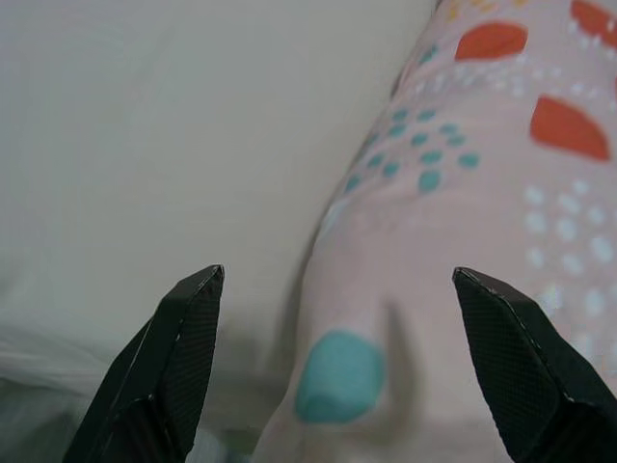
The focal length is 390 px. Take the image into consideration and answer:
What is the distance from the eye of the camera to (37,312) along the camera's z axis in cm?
26.5

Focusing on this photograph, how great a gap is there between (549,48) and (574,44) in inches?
1.04

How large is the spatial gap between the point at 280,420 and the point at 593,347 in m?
0.144

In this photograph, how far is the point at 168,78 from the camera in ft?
1.327

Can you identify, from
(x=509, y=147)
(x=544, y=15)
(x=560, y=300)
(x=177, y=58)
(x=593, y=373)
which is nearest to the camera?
(x=593, y=373)

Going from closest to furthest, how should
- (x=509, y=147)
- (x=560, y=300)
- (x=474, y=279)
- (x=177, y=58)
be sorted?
(x=474, y=279)
(x=560, y=300)
(x=509, y=147)
(x=177, y=58)

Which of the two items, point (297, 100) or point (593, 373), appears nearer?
point (593, 373)

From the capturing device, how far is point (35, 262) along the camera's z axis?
279 millimetres

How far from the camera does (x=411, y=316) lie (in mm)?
173

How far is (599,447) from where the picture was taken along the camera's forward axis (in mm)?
66

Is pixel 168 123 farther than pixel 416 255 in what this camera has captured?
Yes

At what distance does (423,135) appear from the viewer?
26.7cm

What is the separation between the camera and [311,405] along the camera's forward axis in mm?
153

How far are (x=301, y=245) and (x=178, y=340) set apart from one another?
238mm

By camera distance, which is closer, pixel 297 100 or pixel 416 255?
pixel 416 255

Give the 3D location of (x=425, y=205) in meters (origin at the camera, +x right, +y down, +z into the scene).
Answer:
(0.066, -0.013, 0.218)

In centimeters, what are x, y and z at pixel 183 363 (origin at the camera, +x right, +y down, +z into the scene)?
(-2.5, 2.7, 7.9)

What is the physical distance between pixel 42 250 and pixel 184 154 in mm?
132

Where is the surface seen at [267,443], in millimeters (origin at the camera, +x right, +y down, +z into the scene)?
(-16, 88, 164)

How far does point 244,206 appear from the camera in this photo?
0.327 m

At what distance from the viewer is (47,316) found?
0.264 m

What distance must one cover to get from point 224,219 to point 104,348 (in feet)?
0.406

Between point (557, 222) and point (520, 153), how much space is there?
52 millimetres
